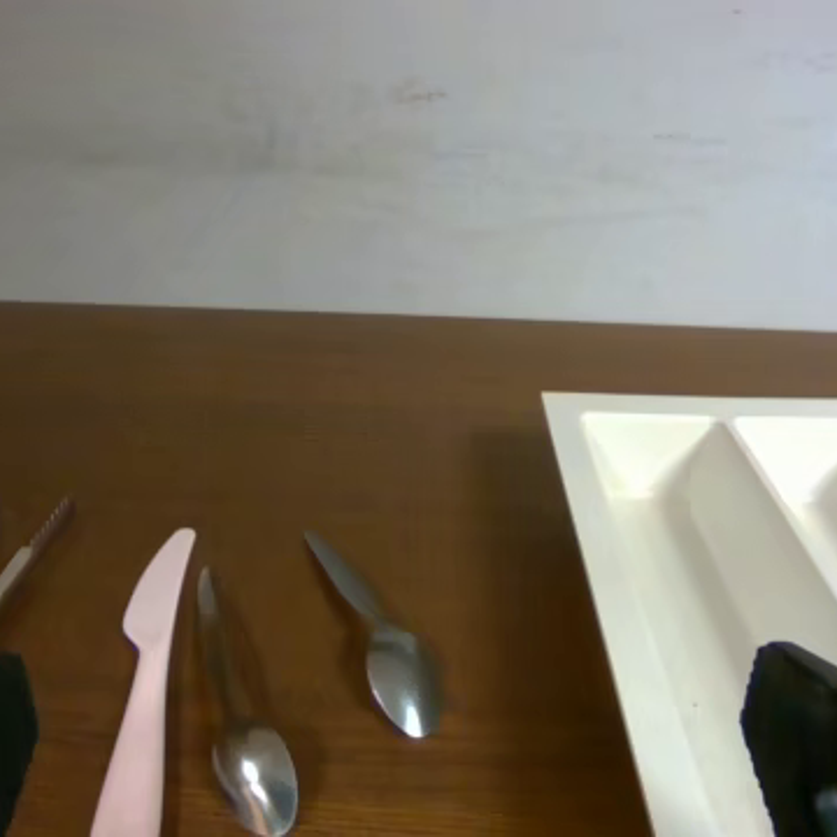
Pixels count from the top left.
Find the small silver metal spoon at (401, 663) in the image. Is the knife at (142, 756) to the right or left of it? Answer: left
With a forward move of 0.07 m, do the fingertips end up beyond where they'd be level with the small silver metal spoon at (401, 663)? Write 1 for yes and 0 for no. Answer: 0
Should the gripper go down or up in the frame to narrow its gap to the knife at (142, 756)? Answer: down
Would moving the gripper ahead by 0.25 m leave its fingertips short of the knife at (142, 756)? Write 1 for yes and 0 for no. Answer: 0
